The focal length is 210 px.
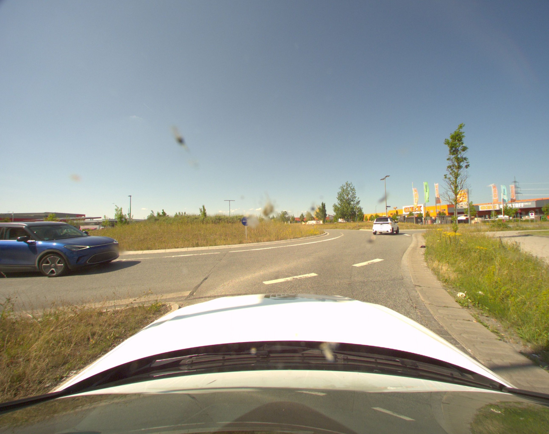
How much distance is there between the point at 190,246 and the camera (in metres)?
10.8

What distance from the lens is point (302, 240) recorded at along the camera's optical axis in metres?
13.6

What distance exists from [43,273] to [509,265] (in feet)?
41.7

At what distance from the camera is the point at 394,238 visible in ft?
43.2

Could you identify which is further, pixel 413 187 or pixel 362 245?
pixel 413 187

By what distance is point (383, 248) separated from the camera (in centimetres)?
918

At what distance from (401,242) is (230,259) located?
30.0 ft

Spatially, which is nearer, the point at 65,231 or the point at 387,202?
the point at 65,231

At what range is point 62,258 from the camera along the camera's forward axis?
19.6 feet

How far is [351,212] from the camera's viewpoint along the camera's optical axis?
164 ft

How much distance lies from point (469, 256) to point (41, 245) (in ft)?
40.9

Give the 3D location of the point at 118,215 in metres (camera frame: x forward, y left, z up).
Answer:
(46.57, 36.19, 0.07)

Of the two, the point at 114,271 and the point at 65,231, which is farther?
the point at 65,231

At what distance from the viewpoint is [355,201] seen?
50.1 metres

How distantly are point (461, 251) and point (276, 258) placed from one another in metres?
6.35

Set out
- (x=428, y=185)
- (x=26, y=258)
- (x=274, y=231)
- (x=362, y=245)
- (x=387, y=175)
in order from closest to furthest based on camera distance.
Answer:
(x=26, y=258) < (x=362, y=245) < (x=274, y=231) < (x=387, y=175) < (x=428, y=185)

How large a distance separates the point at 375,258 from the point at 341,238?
7441mm

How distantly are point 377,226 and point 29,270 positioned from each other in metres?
18.7

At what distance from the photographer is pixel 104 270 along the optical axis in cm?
652

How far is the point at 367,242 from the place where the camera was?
11239 mm

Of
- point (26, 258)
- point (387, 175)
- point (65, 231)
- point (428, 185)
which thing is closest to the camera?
point (26, 258)

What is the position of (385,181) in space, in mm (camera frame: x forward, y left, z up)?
(27674, -14432, 4604)

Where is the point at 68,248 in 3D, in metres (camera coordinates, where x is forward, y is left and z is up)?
(6.26, 6.38, -0.98)
